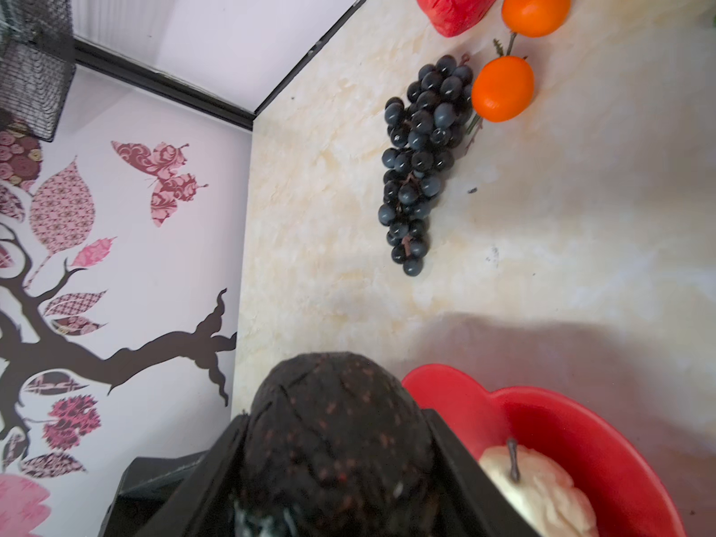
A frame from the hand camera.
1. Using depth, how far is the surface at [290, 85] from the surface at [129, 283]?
482 millimetres
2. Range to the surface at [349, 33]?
428 millimetres
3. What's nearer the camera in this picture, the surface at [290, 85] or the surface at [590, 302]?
the surface at [590, 302]
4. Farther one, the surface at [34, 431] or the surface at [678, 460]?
the surface at [34, 431]
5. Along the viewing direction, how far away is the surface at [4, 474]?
448 millimetres
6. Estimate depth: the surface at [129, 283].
572 millimetres
